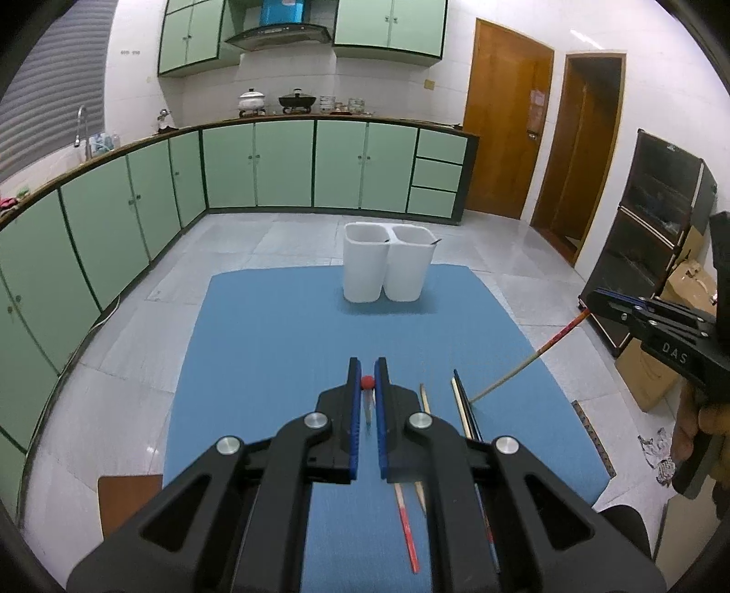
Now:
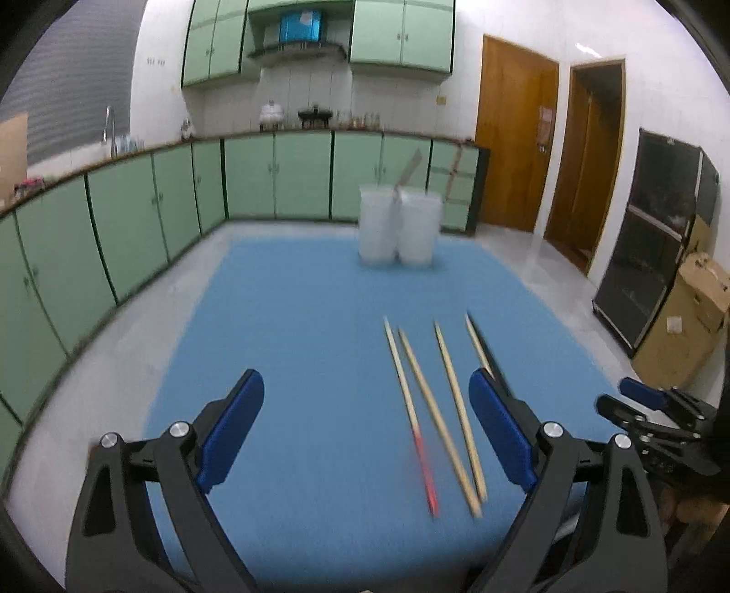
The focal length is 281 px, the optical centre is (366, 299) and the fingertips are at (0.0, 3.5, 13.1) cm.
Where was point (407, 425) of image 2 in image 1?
[394, 501]
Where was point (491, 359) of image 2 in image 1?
[473, 426]
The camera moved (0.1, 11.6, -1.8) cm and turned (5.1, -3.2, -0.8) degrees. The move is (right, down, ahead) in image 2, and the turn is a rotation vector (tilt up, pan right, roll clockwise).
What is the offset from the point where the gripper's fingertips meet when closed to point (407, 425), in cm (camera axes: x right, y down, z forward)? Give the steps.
In image 1: (394, 501)
Lens distortion: too large to triangulate
Estimated depth ≈ 23.3 cm
Right of the camera ≈ 3.6 cm
Down from the camera ≈ 11.4 cm
Offset = (right, down, depth) − fingertips = (3.6, 11.4, 23.3) − (0.0, 3.5, 13.1) = (3.6, 7.9, 10.2) cm
Between the fingers? no
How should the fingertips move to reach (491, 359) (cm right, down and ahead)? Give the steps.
In image 1: (473, 426)
Lens distortion: too large to triangulate
Estimated depth ≈ 30.7 cm
Right of the camera ≈ 14.9 cm
Down from the camera ≈ 7.2 cm
Offset = (right, down, depth) − fingertips = (14.9, 7.2, 30.7) − (0.0, 3.5, 13.1) = (14.9, 3.7, 17.6) cm
Between the fingers? no
